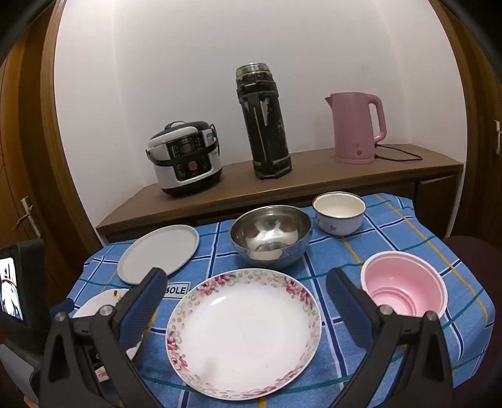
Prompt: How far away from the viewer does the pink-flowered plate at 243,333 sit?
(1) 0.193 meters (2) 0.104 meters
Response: 1

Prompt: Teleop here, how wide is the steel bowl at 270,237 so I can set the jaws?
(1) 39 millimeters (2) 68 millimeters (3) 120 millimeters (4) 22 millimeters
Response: 3

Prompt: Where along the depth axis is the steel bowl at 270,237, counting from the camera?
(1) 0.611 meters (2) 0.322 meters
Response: 2

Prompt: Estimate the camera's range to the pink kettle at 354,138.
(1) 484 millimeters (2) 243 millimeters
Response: 1

